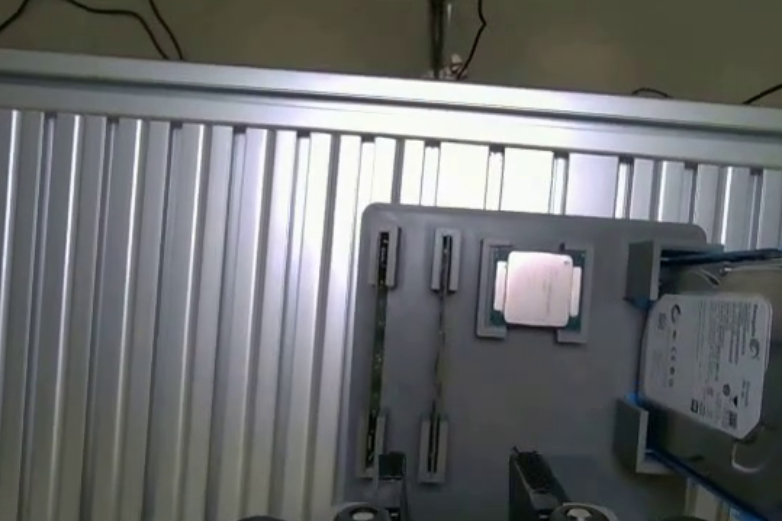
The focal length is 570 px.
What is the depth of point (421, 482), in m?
0.326
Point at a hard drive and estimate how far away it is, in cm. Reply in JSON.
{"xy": [762, 411], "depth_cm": 21.9}
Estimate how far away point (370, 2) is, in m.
1.201
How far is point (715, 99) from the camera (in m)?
1.181
